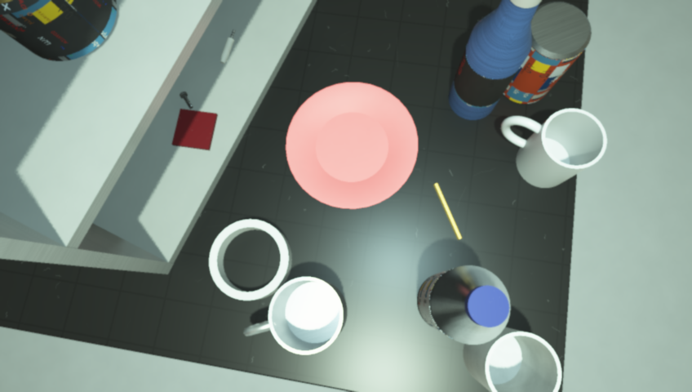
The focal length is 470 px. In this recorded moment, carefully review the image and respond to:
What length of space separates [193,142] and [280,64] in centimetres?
15.2

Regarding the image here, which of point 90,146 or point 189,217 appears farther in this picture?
point 189,217

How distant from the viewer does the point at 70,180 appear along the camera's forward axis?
38.5cm

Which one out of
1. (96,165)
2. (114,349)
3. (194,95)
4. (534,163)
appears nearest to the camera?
(96,165)

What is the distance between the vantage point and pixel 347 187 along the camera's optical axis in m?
0.573

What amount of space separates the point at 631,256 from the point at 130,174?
44.36 inches

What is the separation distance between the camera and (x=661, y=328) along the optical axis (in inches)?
43.26

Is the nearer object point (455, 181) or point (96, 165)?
point (96, 165)

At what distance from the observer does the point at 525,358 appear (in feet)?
1.683

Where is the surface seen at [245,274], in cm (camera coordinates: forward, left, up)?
(56.6, 12.2, -9.6)

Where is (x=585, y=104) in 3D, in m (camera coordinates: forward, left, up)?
(1.221, -0.628, 0.239)

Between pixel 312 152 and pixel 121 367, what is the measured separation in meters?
0.900

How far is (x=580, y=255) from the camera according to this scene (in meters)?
1.144

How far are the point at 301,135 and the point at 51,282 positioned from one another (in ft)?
1.182

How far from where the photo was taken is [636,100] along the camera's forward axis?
47.86 inches

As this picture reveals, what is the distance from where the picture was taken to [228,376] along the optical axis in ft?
3.717

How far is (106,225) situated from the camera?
0.573 m
